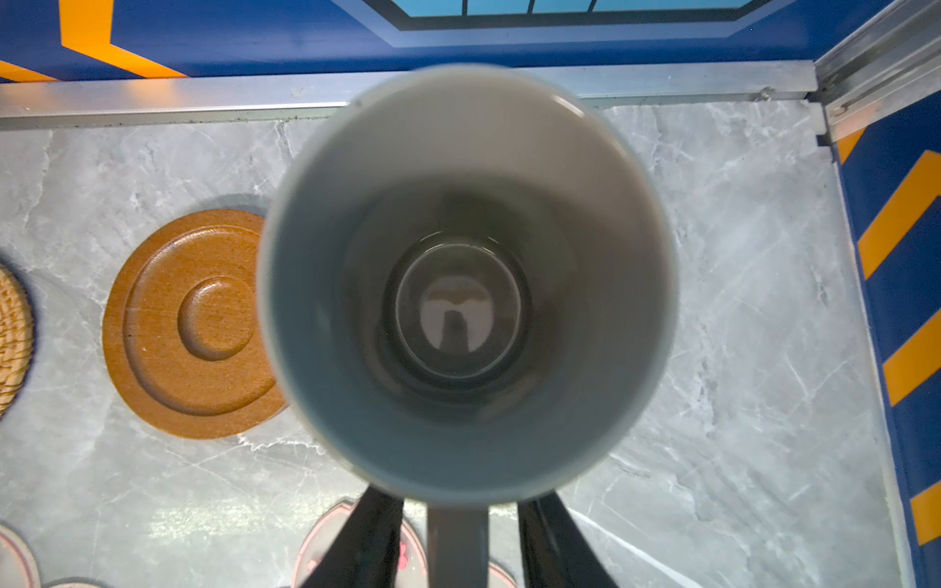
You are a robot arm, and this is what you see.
Query: Given the gripper's current pointing direction, how far ahead of the fingertips is the brown coaster seen at [181, 337]?
Result: about 7.9 cm
Query: Does the end effector need a leftward or rightward shift to align with the brown coaster seen at [181, 337]?
Result: left
